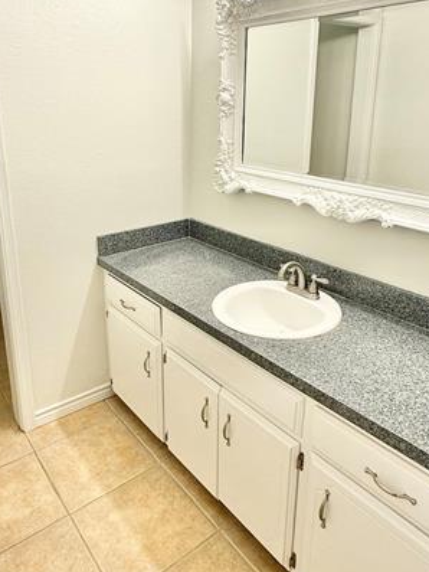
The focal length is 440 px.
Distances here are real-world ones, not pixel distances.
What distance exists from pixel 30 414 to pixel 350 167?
1.75 m

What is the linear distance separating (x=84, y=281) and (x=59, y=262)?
6.1 inches

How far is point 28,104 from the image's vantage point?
1.63 metres

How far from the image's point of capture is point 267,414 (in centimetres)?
134

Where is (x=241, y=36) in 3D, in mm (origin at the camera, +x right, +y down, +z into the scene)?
(109, -1028, 1713)

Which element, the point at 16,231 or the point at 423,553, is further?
the point at 16,231

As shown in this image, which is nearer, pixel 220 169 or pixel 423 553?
pixel 423 553

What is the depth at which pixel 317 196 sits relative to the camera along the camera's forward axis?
1.56m

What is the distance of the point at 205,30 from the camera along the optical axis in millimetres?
1847

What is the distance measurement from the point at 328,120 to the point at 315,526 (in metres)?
1.27

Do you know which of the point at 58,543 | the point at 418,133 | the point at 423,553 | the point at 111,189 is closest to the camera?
the point at 423,553

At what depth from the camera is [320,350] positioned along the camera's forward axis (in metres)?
1.29

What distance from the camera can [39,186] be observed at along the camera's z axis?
1.76 m

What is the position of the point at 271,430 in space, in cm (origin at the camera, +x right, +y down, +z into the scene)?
(17, 41, 134)

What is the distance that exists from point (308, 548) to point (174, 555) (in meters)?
0.52

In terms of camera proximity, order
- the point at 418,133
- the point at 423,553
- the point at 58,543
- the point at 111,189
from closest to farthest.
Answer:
the point at 423,553 → the point at 418,133 → the point at 58,543 → the point at 111,189

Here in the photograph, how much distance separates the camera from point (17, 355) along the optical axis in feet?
6.42

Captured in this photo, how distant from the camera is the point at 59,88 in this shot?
168cm

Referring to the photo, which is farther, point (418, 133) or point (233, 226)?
point (233, 226)

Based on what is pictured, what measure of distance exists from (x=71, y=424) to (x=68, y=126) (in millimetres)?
1371

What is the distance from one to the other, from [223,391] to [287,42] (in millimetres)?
1281

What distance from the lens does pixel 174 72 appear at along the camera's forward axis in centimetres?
195

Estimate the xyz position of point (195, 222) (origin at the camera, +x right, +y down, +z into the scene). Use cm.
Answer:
(-10, -33, 221)
